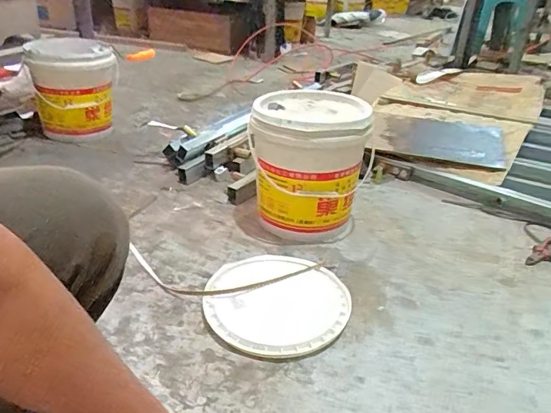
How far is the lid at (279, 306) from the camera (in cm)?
88.3
